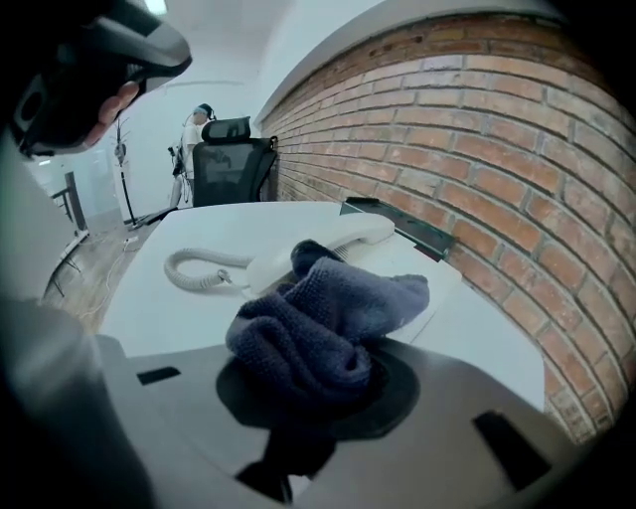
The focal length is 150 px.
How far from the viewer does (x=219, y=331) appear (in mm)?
119

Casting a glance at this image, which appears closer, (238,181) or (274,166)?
(238,181)

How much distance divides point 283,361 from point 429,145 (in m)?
0.466

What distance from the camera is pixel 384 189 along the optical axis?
414mm

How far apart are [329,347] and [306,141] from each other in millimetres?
1001

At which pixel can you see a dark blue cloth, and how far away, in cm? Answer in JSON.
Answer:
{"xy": [328, 318], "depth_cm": 7.4}

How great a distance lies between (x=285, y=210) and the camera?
0.444 m

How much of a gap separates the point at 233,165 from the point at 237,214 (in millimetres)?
678

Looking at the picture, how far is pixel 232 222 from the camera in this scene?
0.327 m

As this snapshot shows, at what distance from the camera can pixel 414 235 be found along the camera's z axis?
0.774ft

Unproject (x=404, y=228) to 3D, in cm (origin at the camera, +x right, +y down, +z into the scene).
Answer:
(15.7, -4.7, 25.8)

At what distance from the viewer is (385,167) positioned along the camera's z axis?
0.393 meters

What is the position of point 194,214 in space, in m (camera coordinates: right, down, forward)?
(-0.358, -0.110, 0.344)

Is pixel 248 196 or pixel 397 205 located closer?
pixel 397 205

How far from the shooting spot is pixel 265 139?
1.220 m

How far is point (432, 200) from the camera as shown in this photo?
0.298m

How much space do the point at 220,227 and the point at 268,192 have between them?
1614 millimetres

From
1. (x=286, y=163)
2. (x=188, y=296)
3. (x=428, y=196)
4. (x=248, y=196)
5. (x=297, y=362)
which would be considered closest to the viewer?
(x=297, y=362)
